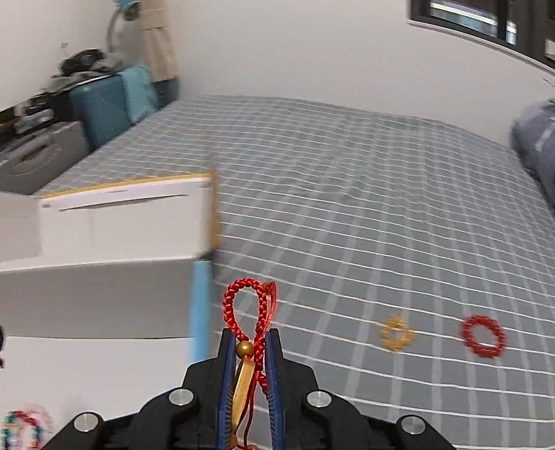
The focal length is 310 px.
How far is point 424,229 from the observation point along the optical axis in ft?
1.80

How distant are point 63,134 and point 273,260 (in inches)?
33.92

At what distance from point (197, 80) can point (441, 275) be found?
1219mm

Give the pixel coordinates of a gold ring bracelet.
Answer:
(397, 333)

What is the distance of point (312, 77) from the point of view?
107.3 centimetres

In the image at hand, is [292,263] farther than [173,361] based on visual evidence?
Yes

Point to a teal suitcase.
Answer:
(106, 105)

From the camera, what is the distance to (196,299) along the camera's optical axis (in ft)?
0.74

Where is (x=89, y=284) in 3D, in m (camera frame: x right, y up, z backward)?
(-0.187, -0.055, -0.259)

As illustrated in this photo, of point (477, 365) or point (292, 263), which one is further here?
point (292, 263)

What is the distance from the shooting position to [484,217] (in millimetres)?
600

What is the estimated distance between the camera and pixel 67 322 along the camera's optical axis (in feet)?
0.94

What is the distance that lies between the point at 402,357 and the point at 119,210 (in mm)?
473

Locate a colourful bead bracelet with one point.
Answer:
(22, 432)

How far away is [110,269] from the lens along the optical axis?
0.25m

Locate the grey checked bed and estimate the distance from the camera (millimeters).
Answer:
(394,239), 513 millimeters

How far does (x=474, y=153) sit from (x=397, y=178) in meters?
0.39

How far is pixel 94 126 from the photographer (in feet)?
3.00

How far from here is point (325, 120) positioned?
993 mm

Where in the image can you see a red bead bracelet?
[484,337]

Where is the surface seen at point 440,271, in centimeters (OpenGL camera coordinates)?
(26.5, -6.8, -44.2)

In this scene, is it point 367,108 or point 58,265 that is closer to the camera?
point 58,265
